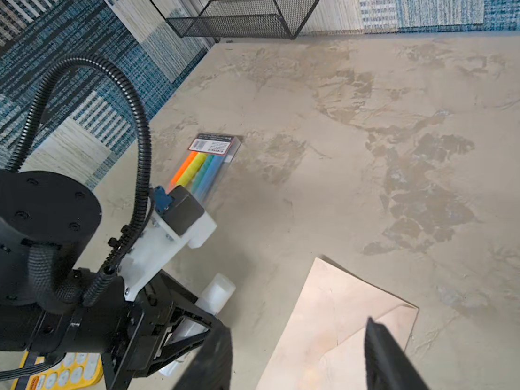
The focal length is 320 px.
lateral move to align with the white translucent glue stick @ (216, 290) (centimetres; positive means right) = -8
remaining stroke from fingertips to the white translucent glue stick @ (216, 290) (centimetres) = 18
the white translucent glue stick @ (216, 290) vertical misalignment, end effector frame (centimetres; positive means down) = 17
